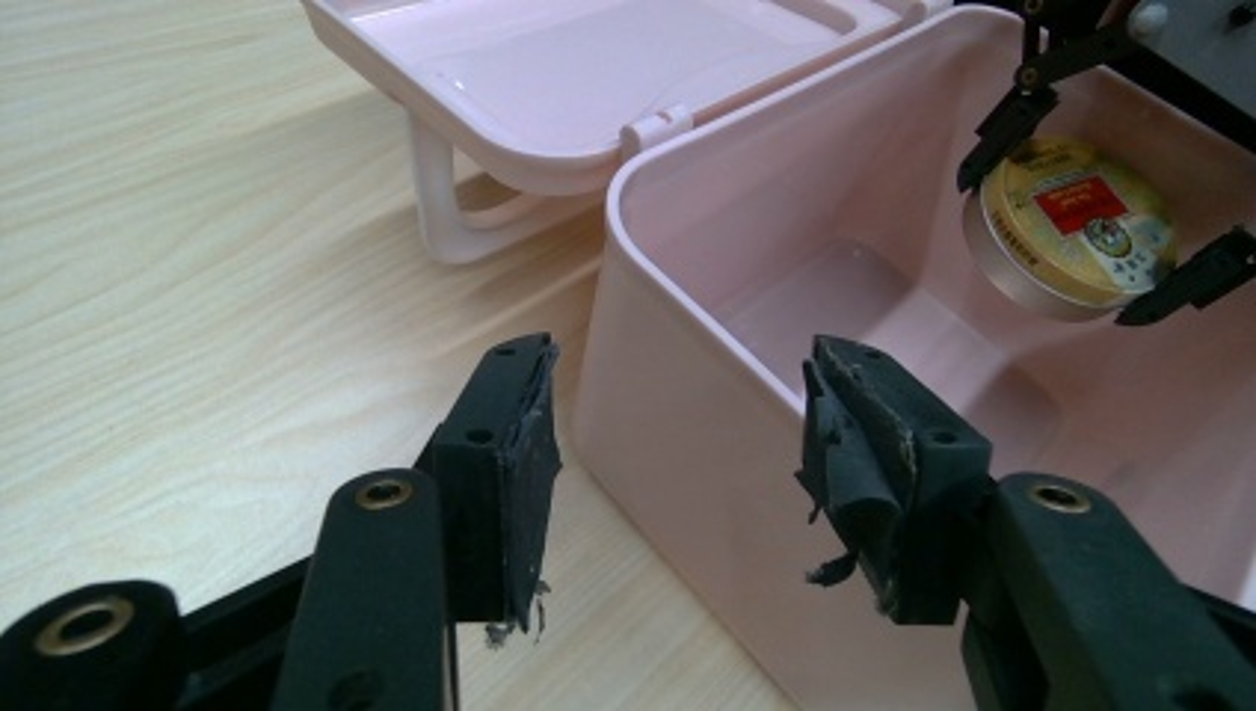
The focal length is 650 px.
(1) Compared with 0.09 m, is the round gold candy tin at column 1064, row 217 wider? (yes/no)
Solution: no
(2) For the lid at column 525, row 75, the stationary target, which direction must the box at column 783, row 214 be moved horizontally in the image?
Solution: left
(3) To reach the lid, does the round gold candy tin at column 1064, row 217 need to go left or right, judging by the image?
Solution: left
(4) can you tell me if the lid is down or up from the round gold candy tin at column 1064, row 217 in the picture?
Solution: up
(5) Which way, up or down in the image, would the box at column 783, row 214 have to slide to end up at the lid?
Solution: up
